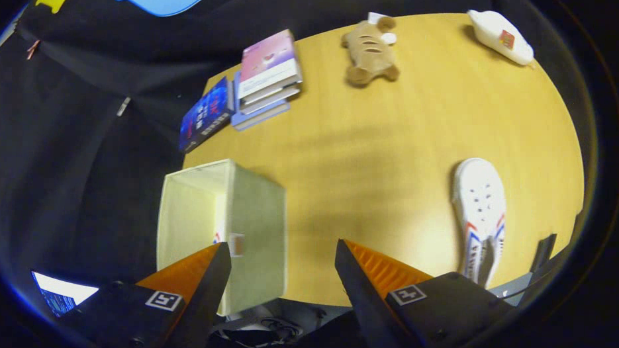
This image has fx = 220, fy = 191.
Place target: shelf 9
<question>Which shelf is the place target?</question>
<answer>The place target is shelf 9.</answer>
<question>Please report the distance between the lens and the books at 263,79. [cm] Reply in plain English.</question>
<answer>Close to 45.1 centimeters.</answer>
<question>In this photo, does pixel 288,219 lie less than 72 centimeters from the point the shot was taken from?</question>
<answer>yes</answer>
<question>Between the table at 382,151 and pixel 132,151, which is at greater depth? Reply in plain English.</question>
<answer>That would be pixel 132,151.</answer>
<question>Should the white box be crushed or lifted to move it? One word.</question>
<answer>Lifted</answer>
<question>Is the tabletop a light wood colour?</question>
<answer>Yes, it is.</answer>
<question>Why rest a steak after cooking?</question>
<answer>Resting helps the meat keep its juices when it is cut.</answer>
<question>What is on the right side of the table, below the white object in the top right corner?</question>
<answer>It is a white shoe.</answer>
